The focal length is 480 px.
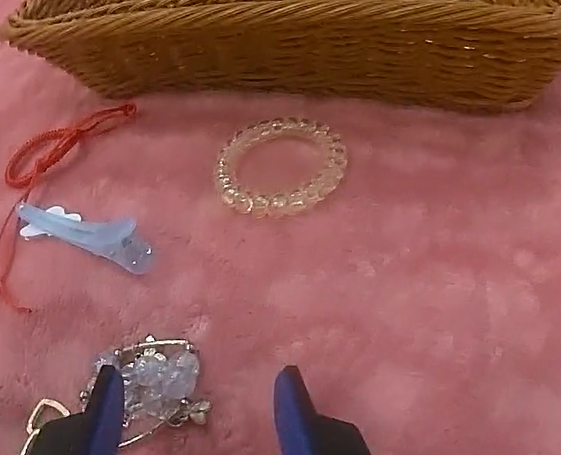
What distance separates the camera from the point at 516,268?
5.74 inches

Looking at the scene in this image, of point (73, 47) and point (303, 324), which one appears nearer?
point (303, 324)

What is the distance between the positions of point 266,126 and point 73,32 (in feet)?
0.310

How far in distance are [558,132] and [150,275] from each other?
18.4 centimetres

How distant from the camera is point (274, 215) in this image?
0.173m

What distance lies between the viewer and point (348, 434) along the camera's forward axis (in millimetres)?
93

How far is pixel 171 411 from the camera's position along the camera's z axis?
5.01 inches

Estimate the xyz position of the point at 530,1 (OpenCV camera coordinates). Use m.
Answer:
(0.137, -0.120, 0.211)

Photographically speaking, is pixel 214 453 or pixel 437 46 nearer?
pixel 214 453

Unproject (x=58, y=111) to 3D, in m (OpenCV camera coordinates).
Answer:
(-0.124, -0.069, 0.250)

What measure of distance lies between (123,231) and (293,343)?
0.072m

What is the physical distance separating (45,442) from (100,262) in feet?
0.312

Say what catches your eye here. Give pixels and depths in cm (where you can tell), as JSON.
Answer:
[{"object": "wicker basket", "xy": [284, 41], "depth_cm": 19.1}, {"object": "clear bead bracelet", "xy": [280, 178]}, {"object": "pink bed", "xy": [556, 305], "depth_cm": 13.5}, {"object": "crystal brooch", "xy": [152, 388], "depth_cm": 13.3}, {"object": "pale blue hair clip", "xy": [87, 234], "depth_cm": 17.2}, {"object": "red cord", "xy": [47, 158]}]

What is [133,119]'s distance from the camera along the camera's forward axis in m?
0.228

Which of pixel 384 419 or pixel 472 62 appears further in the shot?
pixel 472 62

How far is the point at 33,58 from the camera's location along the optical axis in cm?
31.5

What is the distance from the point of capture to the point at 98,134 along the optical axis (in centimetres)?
22.4

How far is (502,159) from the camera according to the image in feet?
0.595
